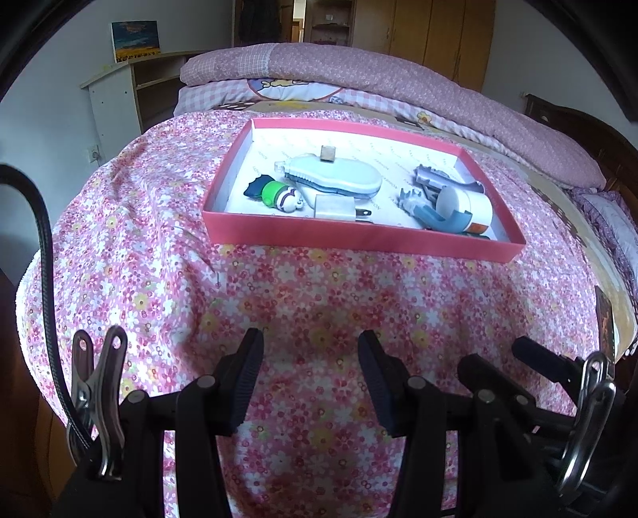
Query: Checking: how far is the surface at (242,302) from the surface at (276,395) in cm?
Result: They're about 6.1 cm apart.
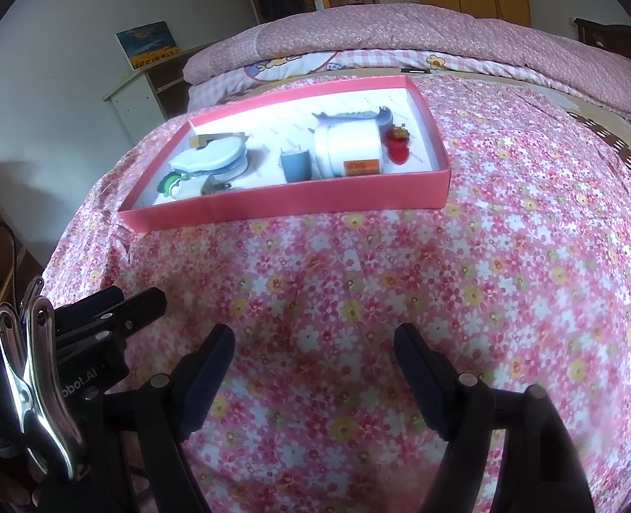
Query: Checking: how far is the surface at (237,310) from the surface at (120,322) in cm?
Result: They're about 7.0 cm apart.
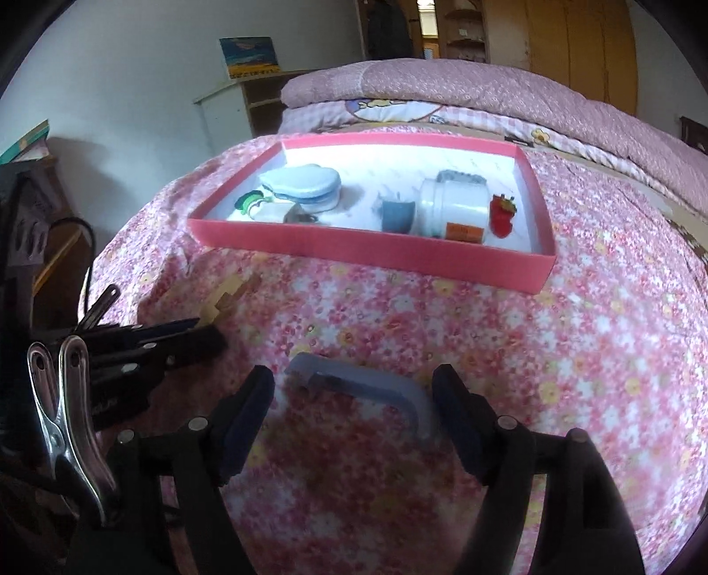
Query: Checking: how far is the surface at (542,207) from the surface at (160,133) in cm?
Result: They're about 157.1 cm apart.
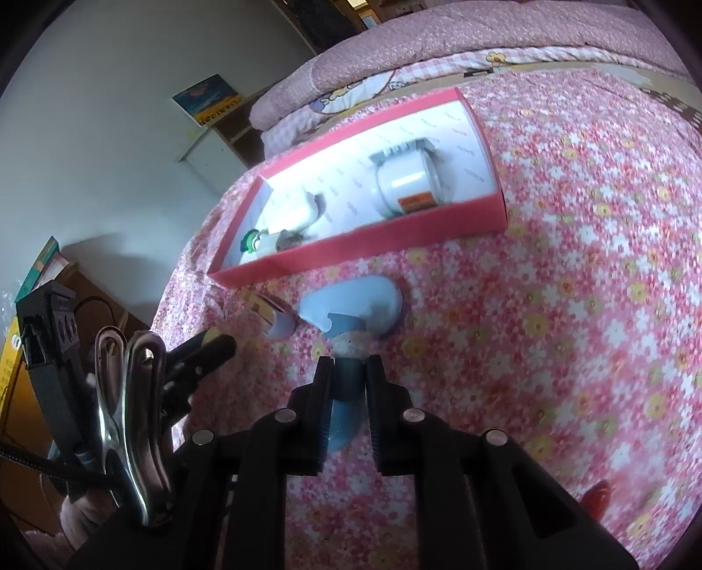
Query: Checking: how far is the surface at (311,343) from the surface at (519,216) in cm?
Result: They're about 16.2 cm apart.
